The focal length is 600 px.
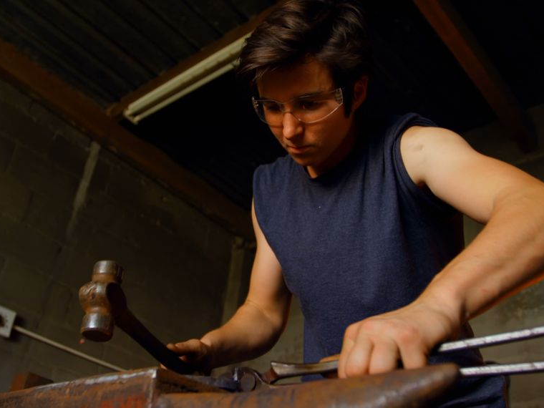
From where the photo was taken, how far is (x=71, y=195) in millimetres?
3567

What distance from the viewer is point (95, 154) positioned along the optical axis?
3830mm

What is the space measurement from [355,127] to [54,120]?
9.03 feet

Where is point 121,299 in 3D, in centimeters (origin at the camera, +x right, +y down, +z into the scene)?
(-27, 17, 107)

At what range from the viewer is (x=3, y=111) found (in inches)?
132

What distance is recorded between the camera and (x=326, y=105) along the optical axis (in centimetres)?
127

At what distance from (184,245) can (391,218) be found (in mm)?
3195

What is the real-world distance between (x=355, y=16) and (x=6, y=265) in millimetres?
2450

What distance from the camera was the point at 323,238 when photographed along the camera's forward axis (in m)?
1.27

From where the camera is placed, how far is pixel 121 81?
143 inches

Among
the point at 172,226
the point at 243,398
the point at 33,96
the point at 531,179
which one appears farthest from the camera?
the point at 172,226

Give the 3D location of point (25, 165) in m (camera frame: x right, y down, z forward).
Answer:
(-1.40, -0.22, 3.36)

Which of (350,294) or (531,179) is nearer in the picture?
(531,179)

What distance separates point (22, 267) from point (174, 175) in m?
1.35

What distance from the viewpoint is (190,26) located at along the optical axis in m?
3.24

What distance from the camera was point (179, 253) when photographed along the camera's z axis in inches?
165

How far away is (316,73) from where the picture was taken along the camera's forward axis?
1.27m

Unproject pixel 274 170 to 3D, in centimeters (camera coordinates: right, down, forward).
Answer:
(1, -8, 151)

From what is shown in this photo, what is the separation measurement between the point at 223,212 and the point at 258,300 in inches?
118

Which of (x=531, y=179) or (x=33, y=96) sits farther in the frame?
(x=33, y=96)

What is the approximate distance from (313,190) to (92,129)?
272 cm

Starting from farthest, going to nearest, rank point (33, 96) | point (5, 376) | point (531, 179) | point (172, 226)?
point (172, 226), point (33, 96), point (5, 376), point (531, 179)

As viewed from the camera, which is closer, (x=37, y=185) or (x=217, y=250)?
(x=37, y=185)
